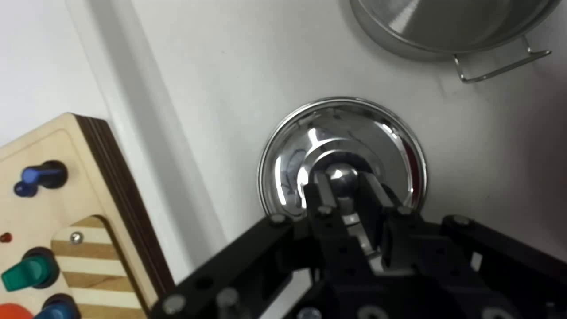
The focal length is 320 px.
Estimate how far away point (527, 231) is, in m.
0.176
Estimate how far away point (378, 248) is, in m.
0.144
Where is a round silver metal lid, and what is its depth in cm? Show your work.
Location: (341, 134)
Opposite edges: (260, 161), (421, 149)
Apparent size = √((421 − 260)² + (161 − 149)²) = 161 px
True size ≈ 8.9 cm
Distance = focal length × true size ÷ apparent size = 320 × 8.9 ÷ 161 = 17.7 cm
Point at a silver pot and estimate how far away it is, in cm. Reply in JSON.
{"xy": [424, 29], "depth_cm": 17.7}
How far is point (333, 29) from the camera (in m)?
0.186
